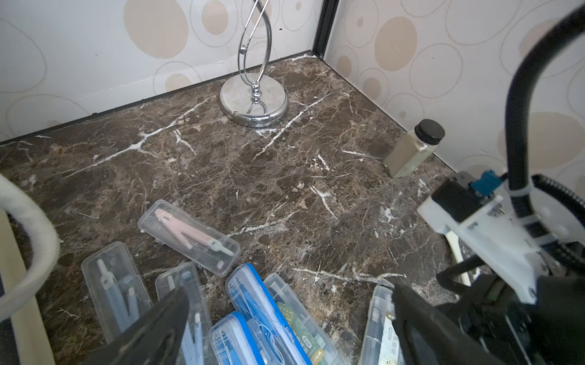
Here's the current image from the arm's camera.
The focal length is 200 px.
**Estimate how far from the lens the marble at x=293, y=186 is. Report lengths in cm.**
35.7 centimeters, roughly.

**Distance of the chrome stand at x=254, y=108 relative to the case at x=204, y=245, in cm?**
Somewhere around 26.0 centimeters.

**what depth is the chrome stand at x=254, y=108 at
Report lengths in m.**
I'd say 0.410 meters.

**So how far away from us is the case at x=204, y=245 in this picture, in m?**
That's 0.276 meters.

